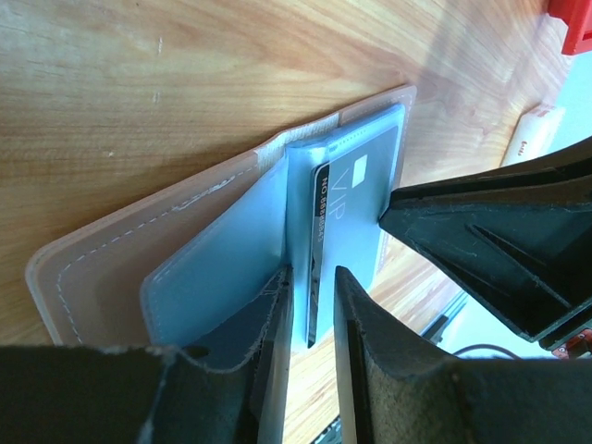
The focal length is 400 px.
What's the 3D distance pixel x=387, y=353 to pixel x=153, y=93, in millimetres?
The distance is about 70 mm.
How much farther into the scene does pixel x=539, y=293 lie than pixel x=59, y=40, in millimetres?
88 mm behind.
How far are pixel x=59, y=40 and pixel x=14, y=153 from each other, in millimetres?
They're about 20 mm apart.
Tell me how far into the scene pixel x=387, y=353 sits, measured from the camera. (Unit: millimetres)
Estimated at 72 mm.
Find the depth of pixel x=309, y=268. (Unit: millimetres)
The depth is 143 mm.
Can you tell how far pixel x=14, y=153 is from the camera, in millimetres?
Estimated at 70 mm.
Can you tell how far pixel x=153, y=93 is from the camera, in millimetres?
85 mm from the camera.
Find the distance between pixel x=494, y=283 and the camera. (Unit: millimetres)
Looks like 165 mm.
